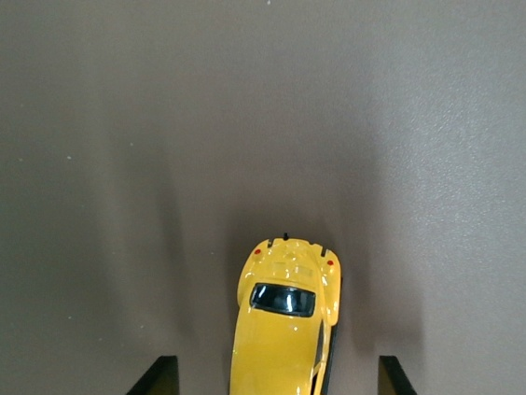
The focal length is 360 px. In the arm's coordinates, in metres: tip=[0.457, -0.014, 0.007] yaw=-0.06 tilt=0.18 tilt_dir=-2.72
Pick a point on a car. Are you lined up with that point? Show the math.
Car: pixel (283, 350)
Where the gripper would land: (278, 365)
Gap right in the picture ≈ 0.007 m
Gap up in the picture ≈ 0.017 m
Picture right, in the arm's axes = (cos(yaw), sin(yaw)) = (cos(-0.06), sin(-0.06)) = (0.998, -0.060)
Picture up, in the arm's axes = (-sin(yaw), cos(yaw)) = (0.060, 0.998)
Move = gap right × picture right + gap up × picture up = 0.007 × (0.998, -0.060) + 0.017 × (0.060, 0.998) = (0.008, 0.017) m
Target = tip + move = (0.457, -0.014) + (0.008, 0.017) = (0.465, 0.003) m
Length of the move = √(0.008² + 0.017²) = 0.019 m
Lined up (within 0.02 m)? 0.019 < 0.02, so yes
